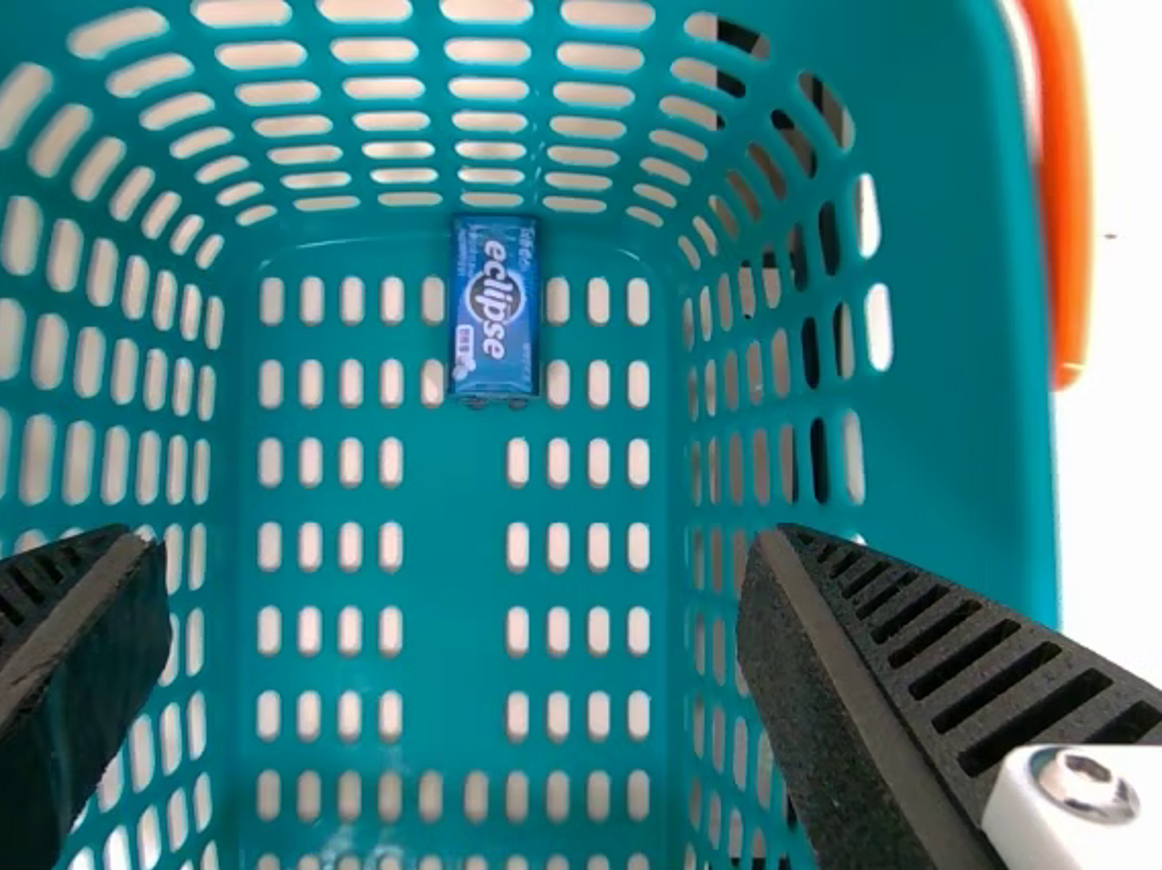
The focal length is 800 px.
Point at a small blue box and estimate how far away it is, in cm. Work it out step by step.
Position in the image: (497, 270)
Endpoints: (495, 217), (495, 399)
Size in pixels = 399 − 217 = 182 px
Physical size ≈ 7.7 cm
Depth = focal length × physical size / size in pixels = 800 × 7.7 / 182 = 33.8 cm
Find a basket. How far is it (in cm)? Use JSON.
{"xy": [448, 740], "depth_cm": 35.3}
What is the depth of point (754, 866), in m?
0.271
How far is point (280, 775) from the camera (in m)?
0.352
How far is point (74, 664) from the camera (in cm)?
8.8
